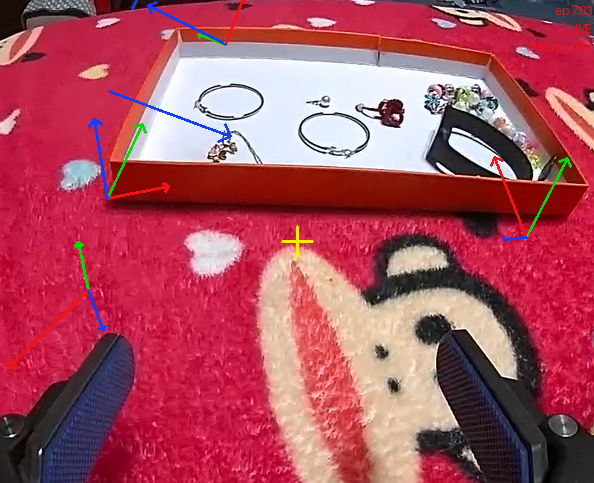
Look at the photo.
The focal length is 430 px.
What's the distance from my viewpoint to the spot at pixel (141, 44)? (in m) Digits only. 0.397
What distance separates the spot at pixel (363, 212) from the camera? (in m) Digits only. 0.248
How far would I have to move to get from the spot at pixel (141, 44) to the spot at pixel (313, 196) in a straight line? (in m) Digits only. 0.295
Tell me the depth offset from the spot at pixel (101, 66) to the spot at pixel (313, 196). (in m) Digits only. -0.125
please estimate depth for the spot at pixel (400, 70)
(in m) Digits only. 0.367
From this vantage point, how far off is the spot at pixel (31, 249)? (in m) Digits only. 0.216
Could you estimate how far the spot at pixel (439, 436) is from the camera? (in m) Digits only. 0.164
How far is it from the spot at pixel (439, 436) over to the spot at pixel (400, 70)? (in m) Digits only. 0.316
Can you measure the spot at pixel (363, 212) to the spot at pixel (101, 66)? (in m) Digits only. 0.299
